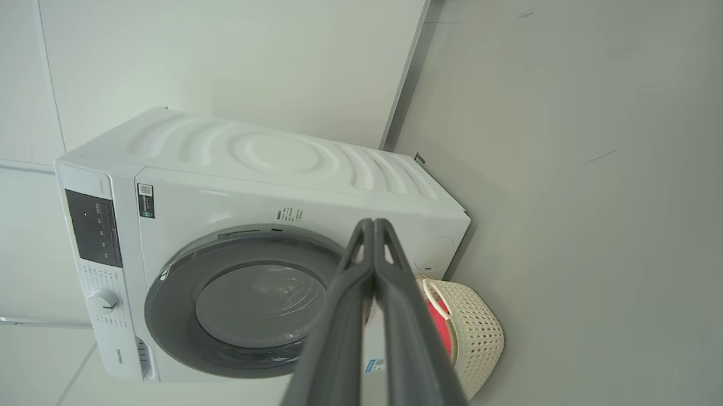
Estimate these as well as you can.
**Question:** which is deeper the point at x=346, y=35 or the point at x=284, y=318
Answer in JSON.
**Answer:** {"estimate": "point at x=346, y=35"}

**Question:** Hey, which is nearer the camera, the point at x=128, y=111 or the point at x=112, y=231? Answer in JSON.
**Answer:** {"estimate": "point at x=112, y=231"}

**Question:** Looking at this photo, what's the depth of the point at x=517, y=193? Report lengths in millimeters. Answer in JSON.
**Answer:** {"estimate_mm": 586}

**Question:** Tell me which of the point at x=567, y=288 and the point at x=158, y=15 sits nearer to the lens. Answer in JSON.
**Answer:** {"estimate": "point at x=567, y=288"}

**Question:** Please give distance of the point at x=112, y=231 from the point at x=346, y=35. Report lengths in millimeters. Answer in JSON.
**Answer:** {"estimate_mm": 795}

